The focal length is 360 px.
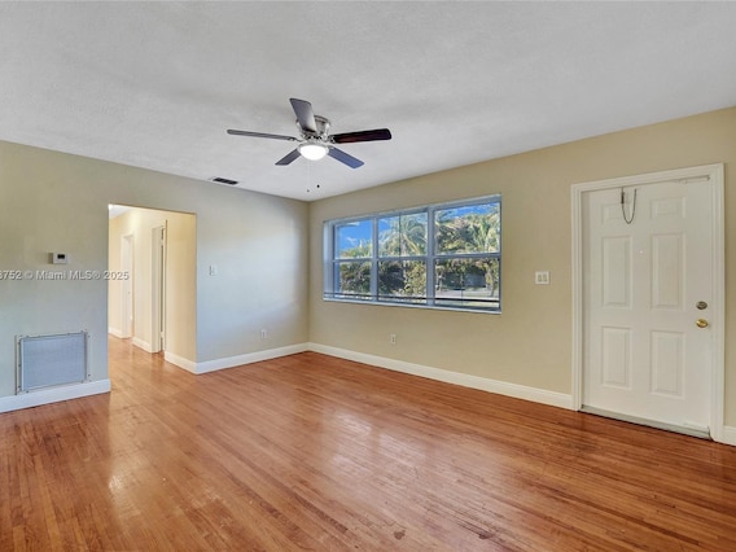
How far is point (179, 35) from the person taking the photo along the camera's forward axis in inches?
73.5

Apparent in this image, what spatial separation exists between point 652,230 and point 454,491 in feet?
8.56

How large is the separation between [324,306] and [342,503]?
12.6 ft

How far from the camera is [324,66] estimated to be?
211cm

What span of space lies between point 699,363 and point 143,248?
291 inches

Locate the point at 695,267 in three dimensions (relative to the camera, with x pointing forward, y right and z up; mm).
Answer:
(2739, 2551, 66)

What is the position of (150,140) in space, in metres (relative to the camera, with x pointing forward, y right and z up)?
(3.31, -1.96, 1.23)

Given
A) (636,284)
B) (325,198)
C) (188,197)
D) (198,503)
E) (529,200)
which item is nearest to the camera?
(198,503)

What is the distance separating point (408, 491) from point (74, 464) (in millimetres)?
2228

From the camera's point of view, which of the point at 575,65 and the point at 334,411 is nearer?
the point at 575,65

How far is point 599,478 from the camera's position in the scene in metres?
2.19

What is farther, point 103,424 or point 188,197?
point 188,197

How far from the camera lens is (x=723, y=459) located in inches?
93.8

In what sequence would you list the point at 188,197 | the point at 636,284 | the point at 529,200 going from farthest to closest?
the point at 188,197, the point at 529,200, the point at 636,284

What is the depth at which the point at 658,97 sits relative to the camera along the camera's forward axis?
8.01ft

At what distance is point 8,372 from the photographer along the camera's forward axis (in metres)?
3.45

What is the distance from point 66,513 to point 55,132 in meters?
2.97

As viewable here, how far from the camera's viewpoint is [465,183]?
13.2 ft

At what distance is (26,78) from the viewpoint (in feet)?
7.51

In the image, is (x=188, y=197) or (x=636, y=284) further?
(x=188, y=197)

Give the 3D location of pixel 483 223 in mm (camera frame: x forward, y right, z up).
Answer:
(3960, 1290, 583)

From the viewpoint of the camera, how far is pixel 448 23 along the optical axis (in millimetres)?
1752

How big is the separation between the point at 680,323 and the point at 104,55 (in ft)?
14.2
